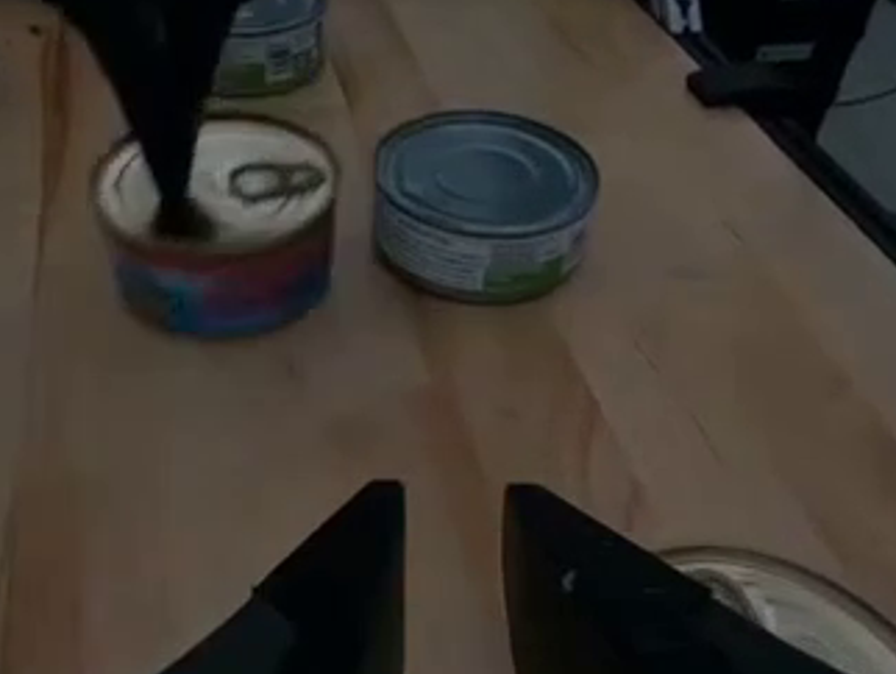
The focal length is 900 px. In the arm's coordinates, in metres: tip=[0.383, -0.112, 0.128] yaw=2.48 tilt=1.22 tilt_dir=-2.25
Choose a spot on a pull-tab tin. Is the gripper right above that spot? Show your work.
Pull-tab tin: at (215, 254)
Where the gripper would land: below the image
Gap right in the image ≈ -0.060 m
Gap up in the image ≈ 0.175 m
Image right, in the arm's axes = (cos(yaw), sin(yaw)) = (cos(2.48), sin(2.48)) = (-0.789, 0.614)
Image up, in the arm's axes = (-sin(yaw), cos(yaw)) = (-0.614, -0.789)
Move = gap right × image right + gap up × image up = -0.060 × (-0.789, 0.614) + 0.175 × (-0.614, -0.789) = (-0.060, -0.175) m
New position = tip + move = (0.383, -0.112) + (-0.060, -0.175) = (0.323, -0.287) m
Length of the move = √((-0.060)² + (-0.175)²) = 0.185 m
Lined up (within 0.02 m)? 0.185 ≥ 0.02, so no
